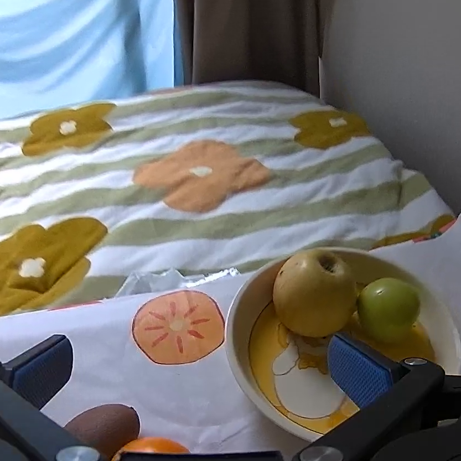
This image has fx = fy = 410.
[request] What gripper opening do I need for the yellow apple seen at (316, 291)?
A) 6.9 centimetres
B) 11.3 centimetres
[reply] A
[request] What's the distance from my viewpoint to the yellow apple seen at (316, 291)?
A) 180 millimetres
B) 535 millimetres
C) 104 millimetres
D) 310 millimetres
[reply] D
